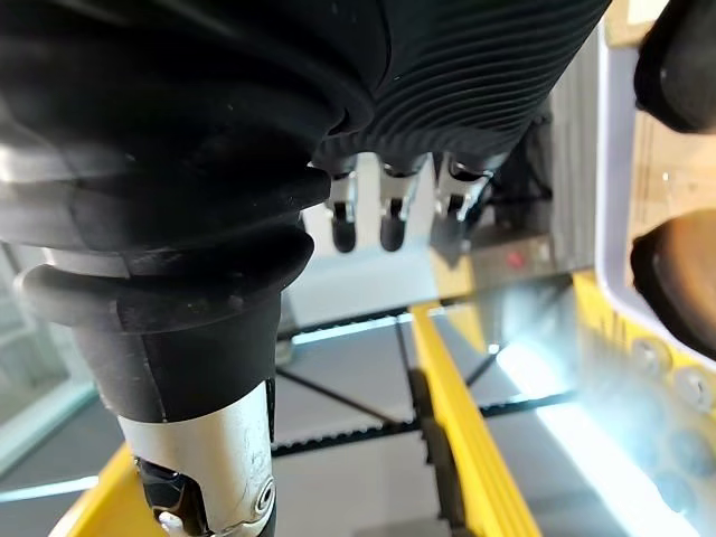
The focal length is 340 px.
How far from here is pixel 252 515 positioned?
0.111 metres

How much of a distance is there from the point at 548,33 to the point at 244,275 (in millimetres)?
78

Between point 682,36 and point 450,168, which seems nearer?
point 450,168

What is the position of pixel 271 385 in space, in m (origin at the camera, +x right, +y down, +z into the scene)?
(-0.020, 0.025, 0.087)

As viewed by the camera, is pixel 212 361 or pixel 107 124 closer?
pixel 107 124

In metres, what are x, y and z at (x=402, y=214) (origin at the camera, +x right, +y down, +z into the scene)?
(0.025, -0.035, 0.166)

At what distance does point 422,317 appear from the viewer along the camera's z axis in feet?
3.378

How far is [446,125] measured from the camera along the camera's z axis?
0.312 ft

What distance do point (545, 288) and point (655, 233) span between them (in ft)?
2.499

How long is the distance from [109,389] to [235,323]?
35mm

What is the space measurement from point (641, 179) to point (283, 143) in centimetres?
42.8

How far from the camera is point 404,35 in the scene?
62 mm

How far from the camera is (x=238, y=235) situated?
0.063m

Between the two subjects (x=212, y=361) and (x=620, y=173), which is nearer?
(x=212, y=361)

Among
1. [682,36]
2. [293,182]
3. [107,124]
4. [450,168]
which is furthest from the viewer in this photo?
[682,36]

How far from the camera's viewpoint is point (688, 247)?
31.1 cm

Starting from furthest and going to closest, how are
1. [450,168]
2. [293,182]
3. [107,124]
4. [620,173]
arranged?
1. [620,173]
2. [450,168]
3. [293,182]
4. [107,124]

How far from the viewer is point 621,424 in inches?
35.76

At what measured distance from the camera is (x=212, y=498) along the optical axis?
0.290 ft

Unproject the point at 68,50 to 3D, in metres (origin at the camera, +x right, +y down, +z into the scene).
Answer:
(-0.034, -0.028, 0.039)

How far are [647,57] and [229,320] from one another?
44.8 cm

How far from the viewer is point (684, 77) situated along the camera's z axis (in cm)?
28.6

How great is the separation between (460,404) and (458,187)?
0.607 m
